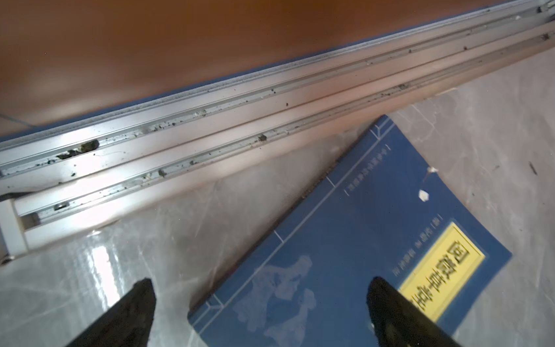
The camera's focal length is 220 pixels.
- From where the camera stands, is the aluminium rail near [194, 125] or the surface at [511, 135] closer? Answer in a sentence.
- Out of the aluminium rail near [194, 125] and the surface at [511, 135], closest to the camera is the aluminium rail near [194, 125].
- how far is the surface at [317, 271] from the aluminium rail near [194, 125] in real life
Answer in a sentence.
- A straight line from the aluminium rail near [194, 125] to the surface at [317, 271] would be 0.124m long.
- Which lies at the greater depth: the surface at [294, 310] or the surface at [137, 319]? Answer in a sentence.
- Of the surface at [294, 310] and the surface at [137, 319], the more remote from the camera is the surface at [294, 310].
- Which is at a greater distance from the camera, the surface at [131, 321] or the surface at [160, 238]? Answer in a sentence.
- Of the surface at [131, 321] and the surface at [160, 238], the one sitting further away is the surface at [160, 238].
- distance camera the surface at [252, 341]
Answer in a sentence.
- In this image, the depth of the surface at [252, 341] is roughly 0.134m.
